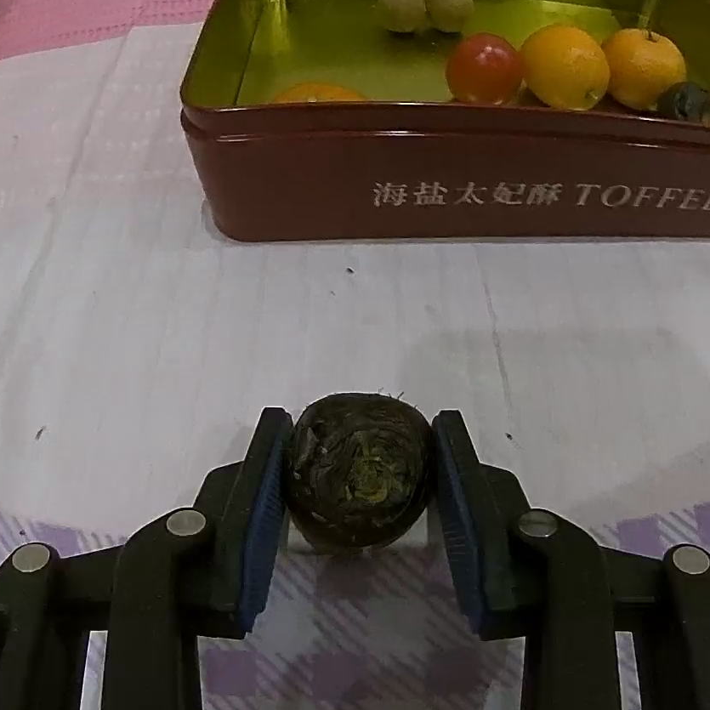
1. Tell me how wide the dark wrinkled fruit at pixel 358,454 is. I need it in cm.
Around 3.0 cm.
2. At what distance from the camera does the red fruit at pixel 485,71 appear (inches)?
Around 7.0 in.
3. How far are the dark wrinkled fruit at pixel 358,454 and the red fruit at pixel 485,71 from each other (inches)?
Around 5.7 in.
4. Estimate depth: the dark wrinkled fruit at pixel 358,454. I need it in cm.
Around 9.9 cm.
